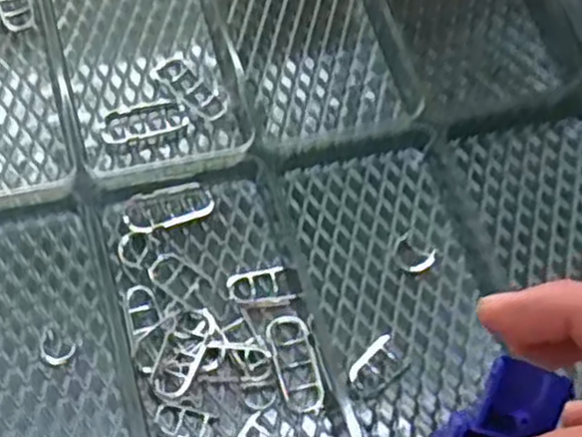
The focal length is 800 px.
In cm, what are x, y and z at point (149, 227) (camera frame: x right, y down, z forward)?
(-8.0, 0.5, 44.6)

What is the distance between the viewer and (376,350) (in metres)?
0.44

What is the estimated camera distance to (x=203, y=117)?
49.4 cm

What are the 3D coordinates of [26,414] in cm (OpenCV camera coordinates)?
(-13.7, 10.2, 39.3)

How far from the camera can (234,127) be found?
493 mm

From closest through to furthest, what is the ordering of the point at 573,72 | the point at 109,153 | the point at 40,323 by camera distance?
the point at 40,323, the point at 109,153, the point at 573,72

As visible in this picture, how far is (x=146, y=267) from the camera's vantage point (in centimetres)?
43.8

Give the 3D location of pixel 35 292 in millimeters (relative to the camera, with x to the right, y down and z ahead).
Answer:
(-140, 40, 421)

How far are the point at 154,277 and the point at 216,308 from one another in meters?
0.04

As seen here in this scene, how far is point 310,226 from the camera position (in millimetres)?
471

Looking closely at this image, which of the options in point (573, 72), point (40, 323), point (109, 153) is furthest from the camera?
point (573, 72)

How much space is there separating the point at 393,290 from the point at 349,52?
0.17m

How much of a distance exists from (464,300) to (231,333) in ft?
0.44

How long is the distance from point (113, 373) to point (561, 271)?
261 mm

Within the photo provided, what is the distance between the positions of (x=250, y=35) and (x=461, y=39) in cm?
14.0

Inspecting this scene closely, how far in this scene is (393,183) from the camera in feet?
1.62

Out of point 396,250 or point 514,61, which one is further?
point 514,61

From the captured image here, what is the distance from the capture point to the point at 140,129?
18.99 inches

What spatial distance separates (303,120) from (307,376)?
164 mm

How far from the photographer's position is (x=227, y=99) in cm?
50.1

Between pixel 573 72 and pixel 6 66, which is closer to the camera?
pixel 6 66

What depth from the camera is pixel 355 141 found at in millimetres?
505
